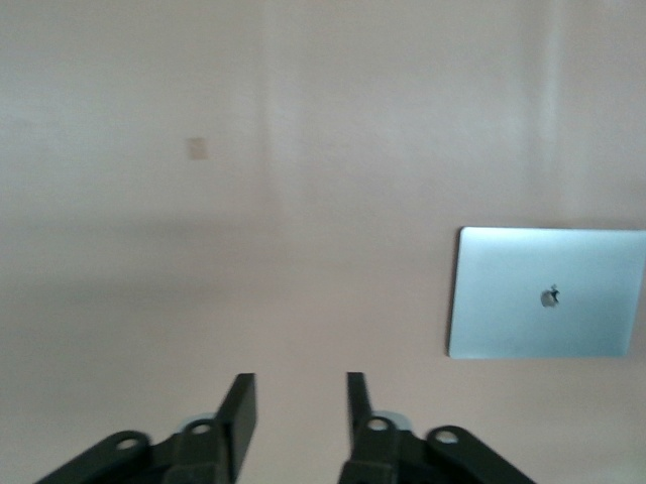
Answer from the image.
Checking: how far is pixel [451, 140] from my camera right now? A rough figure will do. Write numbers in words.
fifty-six centimetres

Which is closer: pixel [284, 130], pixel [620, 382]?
pixel [284, 130]

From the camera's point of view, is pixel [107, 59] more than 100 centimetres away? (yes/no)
no

